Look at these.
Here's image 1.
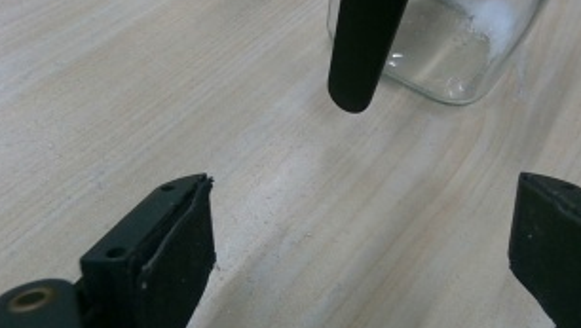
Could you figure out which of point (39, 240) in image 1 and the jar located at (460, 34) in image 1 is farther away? jar located at (460, 34) in image 1
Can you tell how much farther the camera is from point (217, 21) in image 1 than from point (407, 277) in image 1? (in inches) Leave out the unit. 2.2
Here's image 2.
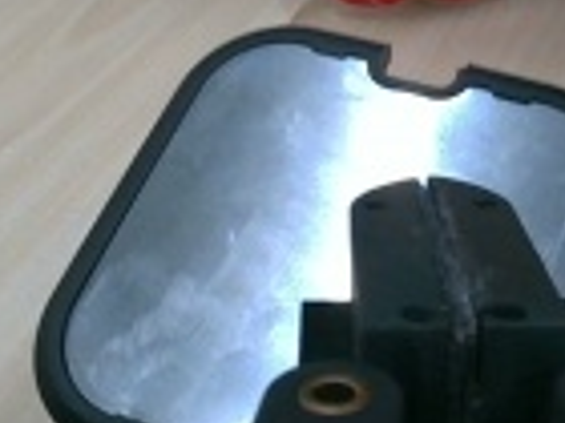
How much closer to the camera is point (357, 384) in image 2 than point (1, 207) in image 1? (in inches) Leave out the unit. 2.4
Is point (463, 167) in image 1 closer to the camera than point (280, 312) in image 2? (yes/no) no
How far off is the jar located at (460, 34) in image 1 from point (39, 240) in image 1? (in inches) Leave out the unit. 6.9
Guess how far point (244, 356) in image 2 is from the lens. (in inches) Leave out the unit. 4.0
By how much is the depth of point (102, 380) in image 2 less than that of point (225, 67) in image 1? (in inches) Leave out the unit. 1.7
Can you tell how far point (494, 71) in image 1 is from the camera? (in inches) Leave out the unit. 6.2
